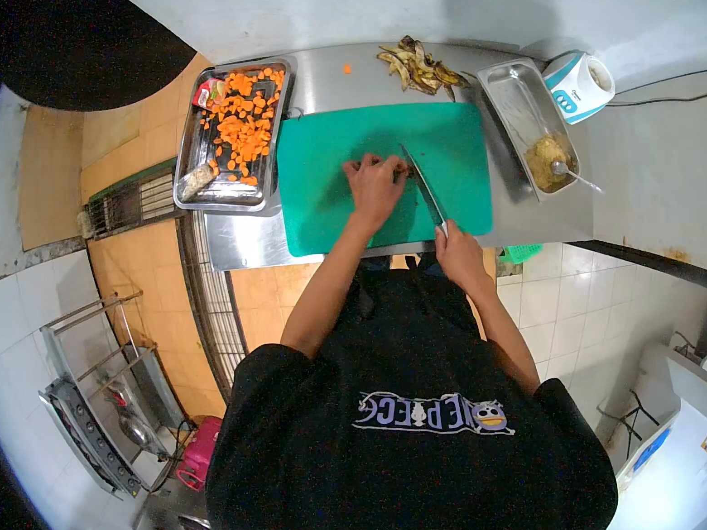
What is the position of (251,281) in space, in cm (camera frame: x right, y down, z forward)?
(-53.9, 8.7, 139.6)

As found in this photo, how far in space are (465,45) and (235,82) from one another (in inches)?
21.31

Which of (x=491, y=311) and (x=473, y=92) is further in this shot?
(x=473, y=92)

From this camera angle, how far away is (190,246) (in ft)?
4.66

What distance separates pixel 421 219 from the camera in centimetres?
56.2

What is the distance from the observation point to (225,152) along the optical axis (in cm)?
55.7

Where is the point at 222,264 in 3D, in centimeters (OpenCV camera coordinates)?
(-31.0, 0.0, 60.6)

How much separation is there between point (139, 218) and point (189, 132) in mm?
1293

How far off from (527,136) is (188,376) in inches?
82.72

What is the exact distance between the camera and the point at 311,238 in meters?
0.58

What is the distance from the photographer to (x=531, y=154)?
0.51m

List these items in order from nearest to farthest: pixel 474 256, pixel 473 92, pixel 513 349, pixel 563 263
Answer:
1. pixel 513 349
2. pixel 474 256
3. pixel 473 92
4. pixel 563 263

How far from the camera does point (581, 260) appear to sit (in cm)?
132.2

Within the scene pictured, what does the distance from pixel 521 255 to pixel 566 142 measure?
2.704 feet

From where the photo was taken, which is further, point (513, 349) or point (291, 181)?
point (291, 181)

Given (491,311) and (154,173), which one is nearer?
(491,311)

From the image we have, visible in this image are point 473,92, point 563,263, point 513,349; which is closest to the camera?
point 513,349

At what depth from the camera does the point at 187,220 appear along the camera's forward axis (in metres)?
1.39

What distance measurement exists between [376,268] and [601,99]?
65.5 centimetres

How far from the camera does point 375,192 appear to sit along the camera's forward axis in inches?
18.42

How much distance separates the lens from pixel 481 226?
0.56 metres

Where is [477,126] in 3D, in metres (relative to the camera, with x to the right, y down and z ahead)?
(0.264, -0.309, 0.512)

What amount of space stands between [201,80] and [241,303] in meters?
1.16
